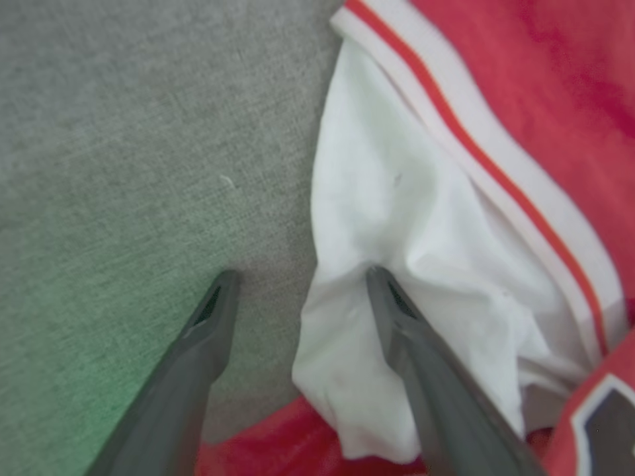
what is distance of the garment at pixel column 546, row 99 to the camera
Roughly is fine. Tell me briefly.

Looks like 11 cm.

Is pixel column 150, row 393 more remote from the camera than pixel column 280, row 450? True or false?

false

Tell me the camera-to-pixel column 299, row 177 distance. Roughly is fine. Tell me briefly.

Roughly 10 cm.

